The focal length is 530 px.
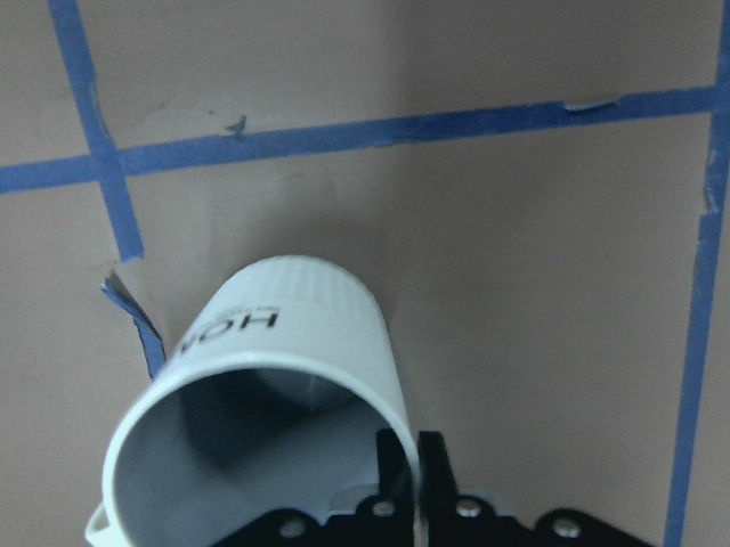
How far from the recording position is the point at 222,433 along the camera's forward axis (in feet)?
0.66

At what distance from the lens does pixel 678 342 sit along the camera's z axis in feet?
0.79

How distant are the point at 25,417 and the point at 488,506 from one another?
214 millimetres

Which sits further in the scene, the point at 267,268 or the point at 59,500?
the point at 59,500

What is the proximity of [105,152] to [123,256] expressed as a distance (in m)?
0.04

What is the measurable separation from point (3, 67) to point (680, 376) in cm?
30.7

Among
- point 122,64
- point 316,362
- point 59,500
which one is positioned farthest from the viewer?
point 59,500

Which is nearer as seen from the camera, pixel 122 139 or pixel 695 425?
pixel 122 139

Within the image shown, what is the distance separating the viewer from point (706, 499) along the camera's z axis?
0.894 ft

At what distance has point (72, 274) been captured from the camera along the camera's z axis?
21.3 centimetres

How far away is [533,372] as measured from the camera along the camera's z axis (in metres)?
0.24

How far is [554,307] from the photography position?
0.757ft

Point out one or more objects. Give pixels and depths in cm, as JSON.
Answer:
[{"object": "cup", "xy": [297, 329], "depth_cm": 14.0}]

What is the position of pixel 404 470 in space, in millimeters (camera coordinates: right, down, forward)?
(9, 49, 132)

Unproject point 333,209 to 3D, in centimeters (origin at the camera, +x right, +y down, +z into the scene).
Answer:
(-1.4, -2.7, 21.1)

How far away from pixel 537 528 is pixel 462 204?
5.25 inches

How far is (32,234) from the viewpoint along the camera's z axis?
0.21 meters

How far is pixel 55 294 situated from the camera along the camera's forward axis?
216 millimetres
